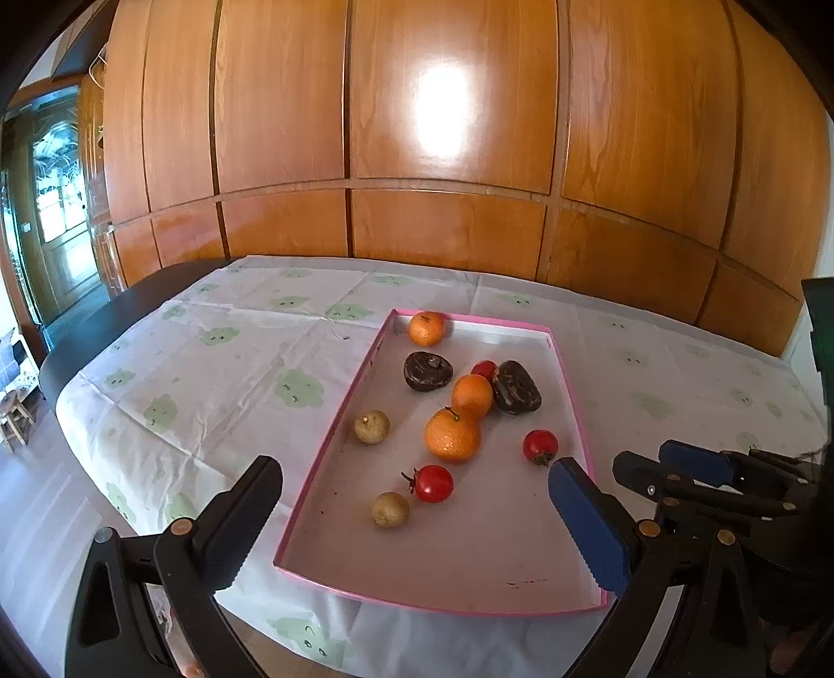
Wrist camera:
Operator: Is the dark wrinkled fruit at pixel (427, 370) narrow enough to grasp if the fingers open to 10 centimetres?
Robot: Yes.
Operator: camera-relative depth of the dark wrinkled fruit at pixel (427, 370) versus the shallow pink-rimmed tray at pixel (493, 549): farther or closer?
Robot: Farther.
Operator: I need the image direction: is the dark wrinkled fruit at pixel (427, 370) up or down from the shallow pink-rimmed tray at pixel (493, 549) in this shot?
Robot: Up.
